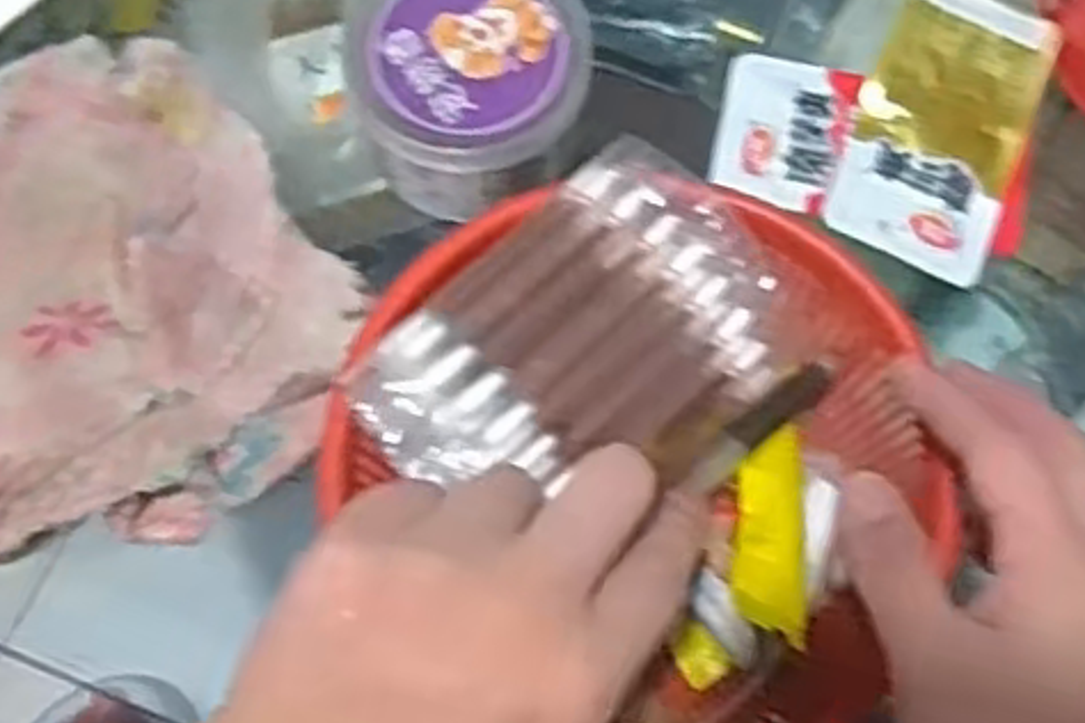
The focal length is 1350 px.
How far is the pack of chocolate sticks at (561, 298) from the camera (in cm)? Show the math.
Edge pixels: (398, 476), (725, 213)
Physical span ≈ 11.6 cm
Span in pixels = sqrt((725 - 398)^2 + (476 - 213)^2) = 420 px
Depth = focal length * physical span / span in pixels = 1350 * 11.6 / 420 = 37.3 cm
